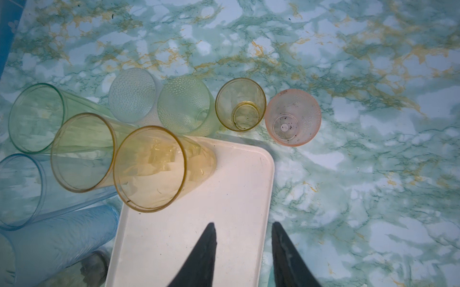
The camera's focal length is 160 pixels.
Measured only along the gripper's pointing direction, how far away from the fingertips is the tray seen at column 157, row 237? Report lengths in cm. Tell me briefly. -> Roughly 13.0cm ahead of the tips.
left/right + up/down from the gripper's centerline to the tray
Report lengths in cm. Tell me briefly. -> 15.5cm to the left and 19.9cm down, roughly.
